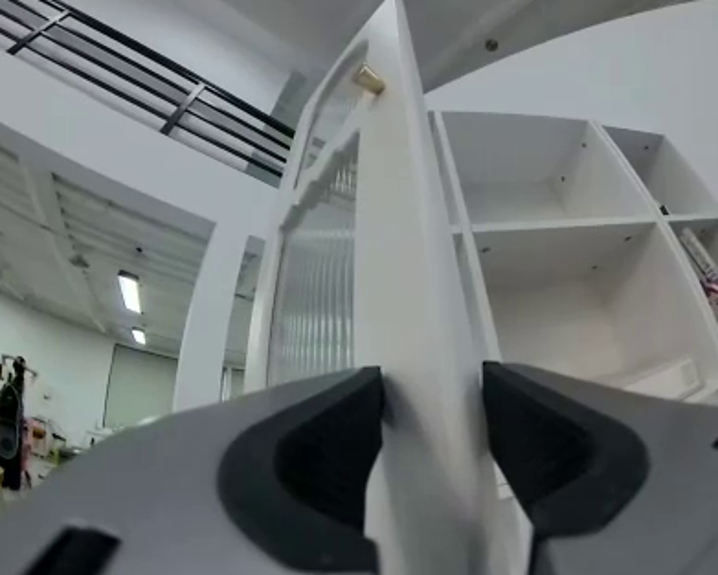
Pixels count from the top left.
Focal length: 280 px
So which is further, the surface at x=263, y=168 or the surface at x=302, y=101? Answer: The surface at x=302, y=101
So which is further, the surface at x=531, y=2 or the surface at x=516, y=353? Answer: The surface at x=531, y=2
So which is further, the surface at x=548, y=261 or the surface at x=245, y=74? Answer: The surface at x=245, y=74
Tell me the distance from the viewpoint to the surface at x=603, y=17. Answer: 184 cm
What's the spatial distance between the surface at x=516, y=353 and the surface at x=263, y=168? Answer: 240 cm
